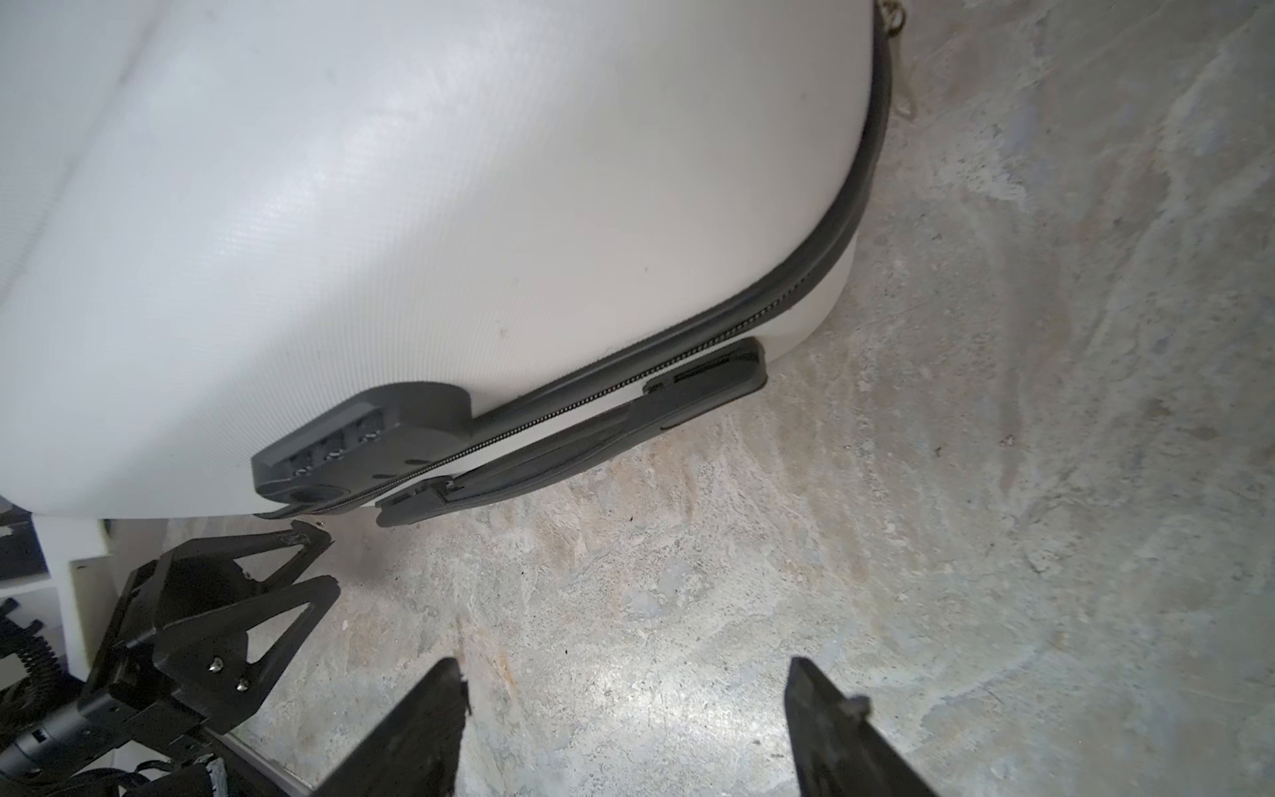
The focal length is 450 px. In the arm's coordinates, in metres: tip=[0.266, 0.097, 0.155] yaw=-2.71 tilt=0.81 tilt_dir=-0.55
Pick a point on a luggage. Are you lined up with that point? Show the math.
Luggage: at (400, 250)
Spot straight below the gripper: (759, 587)
Gap right in the picture ~ -0.016 m
Gap up in the picture ~ 0.076 m
Picture right, in the arm's axes = (cos(yaw), sin(yaw)) = (cos(-2.71), sin(-2.71)) = (-0.908, -0.418)
Picture up, in the arm's axes = (-sin(yaw), cos(yaw)) = (0.418, -0.908)
Move = gap right * picture right + gap up * picture up = -0.016 * (-0.908, -0.418) + 0.076 * (0.418, -0.908) = (0.046, -0.062) m
New position = tip + move = (0.266, 0.097) + (0.046, -0.062) = (0.312, 0.035) m
Length of the move = sqrt(0.046**2 + (-0.062)**2) = 0.077 m
Lined up (within 0.02 m)? 0.077 >= 0.02, so no
